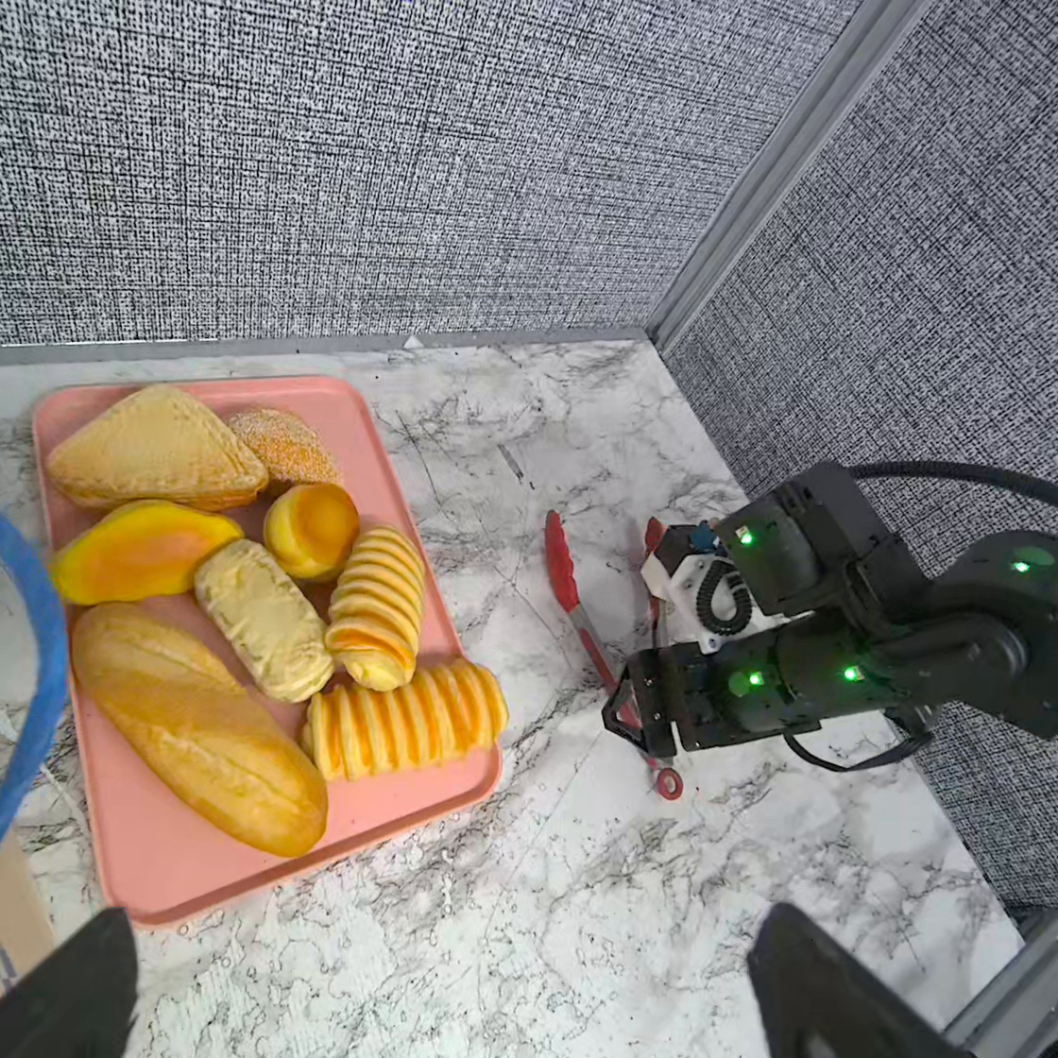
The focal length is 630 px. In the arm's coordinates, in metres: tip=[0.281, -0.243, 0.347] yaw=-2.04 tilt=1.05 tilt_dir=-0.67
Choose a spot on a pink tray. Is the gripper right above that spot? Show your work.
Pink tray: pixel (173, 867)
Spot straight below the gripper: (238, 983)
Gap right in the picture ≈ -0.046 m
Gap up in the picture ≈ 0.055 m
Picture right, in the arm's axes = (cos(yaw), sin(yaw)) = (cos(-2.04), sin(-2.04)) = (-0.452, -0.892)
Picture up, in the arm's axes = (-sin(yaw), cos(yaw)) = (0.892, -0.452)
Move = gap right · picture right + gap up · picture up = -0.046 · (-0.452, -0.892) + 0.055 · (0.892, -0.452) = (0.070, 0.016) m
Target = tip + move = (0.281, -0.243) + (0.070, 0.016) = (0.351, -0.227) m
Length of the move = √(0.070² + 0.016²) = 0.072 m
Lined up (within 0.02 m)? 0.072 ≥ 0.02, so no
